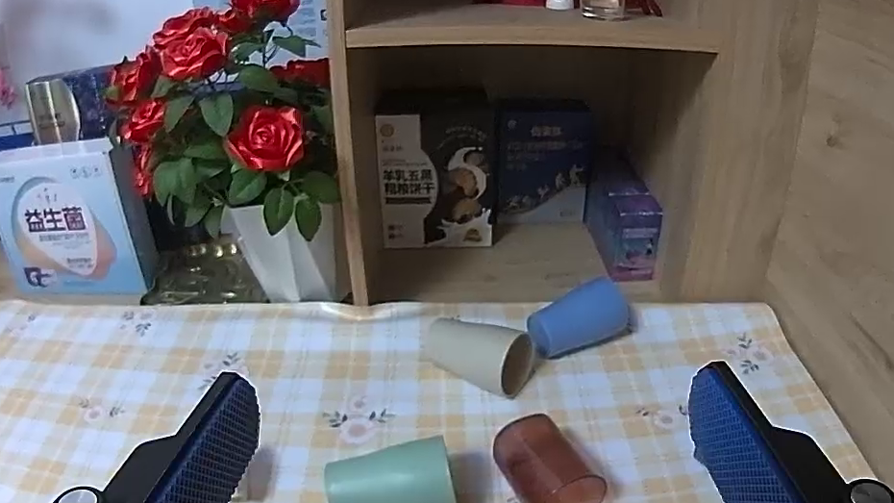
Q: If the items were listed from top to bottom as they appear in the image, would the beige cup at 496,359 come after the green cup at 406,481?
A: no
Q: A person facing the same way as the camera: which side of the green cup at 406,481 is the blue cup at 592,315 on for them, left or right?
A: right
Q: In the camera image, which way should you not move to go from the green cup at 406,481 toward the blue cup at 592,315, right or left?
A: left
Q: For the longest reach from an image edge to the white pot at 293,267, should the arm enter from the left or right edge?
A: right
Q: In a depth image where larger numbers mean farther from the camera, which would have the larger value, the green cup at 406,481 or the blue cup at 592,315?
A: the blue cup
